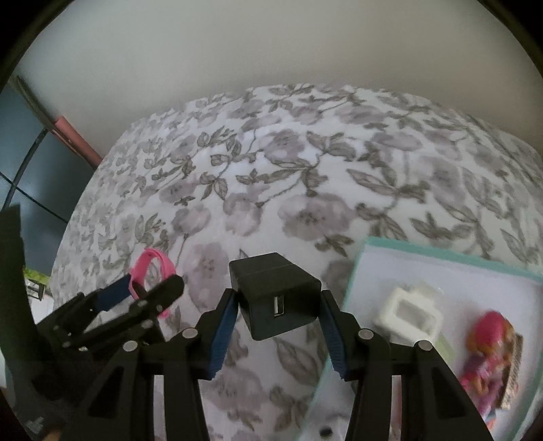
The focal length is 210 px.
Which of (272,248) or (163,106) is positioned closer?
(272,248)

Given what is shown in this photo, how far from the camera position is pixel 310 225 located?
21.1 cm

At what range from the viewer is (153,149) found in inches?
15.50

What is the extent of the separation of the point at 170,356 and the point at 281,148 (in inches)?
10.51

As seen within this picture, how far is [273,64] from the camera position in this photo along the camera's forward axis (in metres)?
0.327

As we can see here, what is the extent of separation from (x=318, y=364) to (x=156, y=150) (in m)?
0.489

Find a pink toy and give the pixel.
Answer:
(489, 353)

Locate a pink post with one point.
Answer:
[78,139]

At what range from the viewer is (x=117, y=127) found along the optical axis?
25.29 inches

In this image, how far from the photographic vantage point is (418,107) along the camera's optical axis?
0.236 m

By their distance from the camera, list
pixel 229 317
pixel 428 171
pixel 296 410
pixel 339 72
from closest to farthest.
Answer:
pixel 229 317, pixel 296 410, pixel 428 171, pixel 339 72

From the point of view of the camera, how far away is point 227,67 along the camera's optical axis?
35.8cm

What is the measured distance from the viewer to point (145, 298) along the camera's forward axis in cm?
11.2

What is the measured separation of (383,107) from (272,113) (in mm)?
187

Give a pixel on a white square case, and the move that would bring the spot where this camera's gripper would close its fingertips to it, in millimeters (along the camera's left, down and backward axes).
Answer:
(407, 315), offset (-100, 22, 0)

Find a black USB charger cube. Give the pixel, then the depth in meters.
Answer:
[275, 295], 0.095 meters

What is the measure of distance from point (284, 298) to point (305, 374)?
0.364ft

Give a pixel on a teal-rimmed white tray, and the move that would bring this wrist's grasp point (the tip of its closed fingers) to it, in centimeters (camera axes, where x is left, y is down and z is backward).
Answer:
(363, 267), offset (-7.9, -1.0, -4.8)

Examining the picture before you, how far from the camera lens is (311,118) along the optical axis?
0.278m

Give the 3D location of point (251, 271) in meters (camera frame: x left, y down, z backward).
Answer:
(0.014, 0.018, -0.117)

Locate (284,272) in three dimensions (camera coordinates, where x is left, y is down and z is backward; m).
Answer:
(-0.005, 0.018, -0.112)

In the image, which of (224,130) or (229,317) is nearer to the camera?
(229,317)
